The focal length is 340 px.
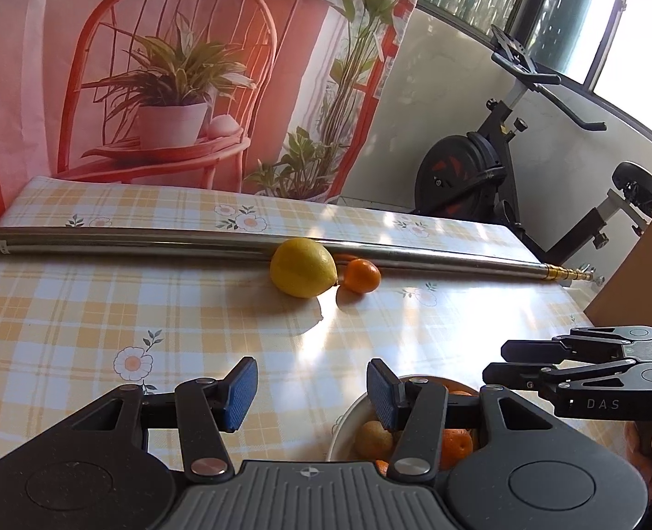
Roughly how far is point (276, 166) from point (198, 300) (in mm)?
639

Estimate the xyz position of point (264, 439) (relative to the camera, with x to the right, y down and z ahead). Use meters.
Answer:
(-0.042, 0.120, 0.213)

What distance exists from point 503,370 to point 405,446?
0.712 ft

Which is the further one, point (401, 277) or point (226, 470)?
point (401, 277)

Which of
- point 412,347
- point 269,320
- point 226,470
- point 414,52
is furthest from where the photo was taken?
point 414,52

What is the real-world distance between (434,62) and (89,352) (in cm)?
159.9

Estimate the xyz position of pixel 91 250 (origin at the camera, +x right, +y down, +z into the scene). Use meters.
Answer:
(-0.223, -0.017, 0.275)

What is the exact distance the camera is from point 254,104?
2.180ft

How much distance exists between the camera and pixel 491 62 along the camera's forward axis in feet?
4.343

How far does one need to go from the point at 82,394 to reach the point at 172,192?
0.981 feet

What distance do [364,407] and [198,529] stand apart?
0.679ft

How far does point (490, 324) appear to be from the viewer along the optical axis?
40.3cm

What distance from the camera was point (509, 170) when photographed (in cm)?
111.1

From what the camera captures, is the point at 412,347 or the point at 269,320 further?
the point at 412,347

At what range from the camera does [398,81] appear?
4.343ft

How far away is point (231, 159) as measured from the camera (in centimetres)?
70.5

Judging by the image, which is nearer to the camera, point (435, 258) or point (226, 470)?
point (226, 470)

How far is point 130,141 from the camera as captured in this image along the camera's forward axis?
489 millimetres

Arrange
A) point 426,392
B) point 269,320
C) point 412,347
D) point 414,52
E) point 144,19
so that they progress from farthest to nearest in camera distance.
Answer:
1. point 414,52
2. point 144,19
3. point 412,347
4. point 269,320
5. point 426,392

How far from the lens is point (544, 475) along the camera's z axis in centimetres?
4.9

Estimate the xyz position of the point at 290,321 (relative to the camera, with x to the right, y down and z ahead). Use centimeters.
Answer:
(-3.2, 5.1, 30.7)

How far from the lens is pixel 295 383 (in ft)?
0.848

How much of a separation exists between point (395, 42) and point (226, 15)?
61.4 cm
